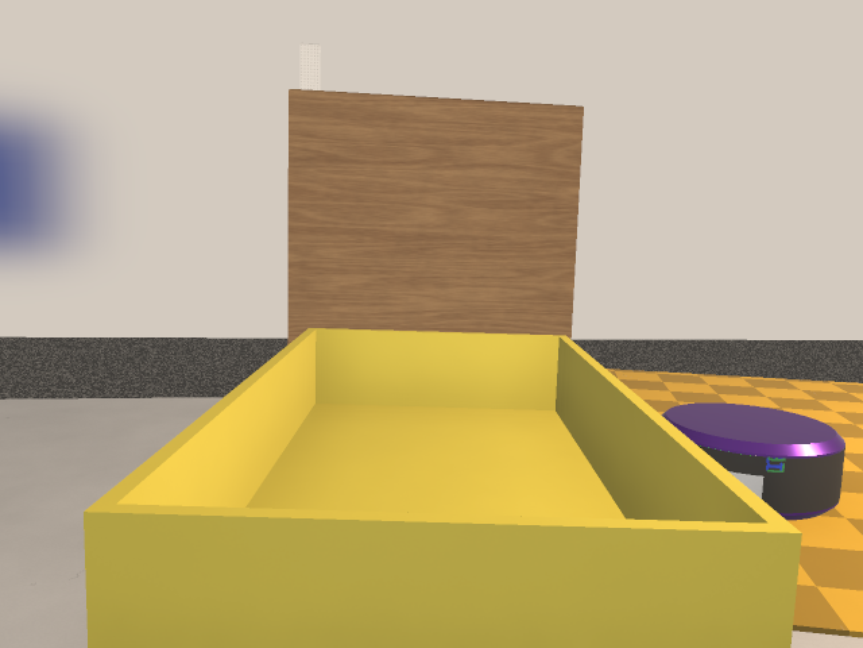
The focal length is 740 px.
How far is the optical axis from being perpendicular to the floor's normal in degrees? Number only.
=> 8
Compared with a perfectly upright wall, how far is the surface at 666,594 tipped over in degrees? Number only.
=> 0
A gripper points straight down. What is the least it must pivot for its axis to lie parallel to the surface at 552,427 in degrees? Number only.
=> 90
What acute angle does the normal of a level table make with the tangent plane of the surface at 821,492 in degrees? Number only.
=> 0
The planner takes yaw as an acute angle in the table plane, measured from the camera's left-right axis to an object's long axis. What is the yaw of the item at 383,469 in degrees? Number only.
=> 90
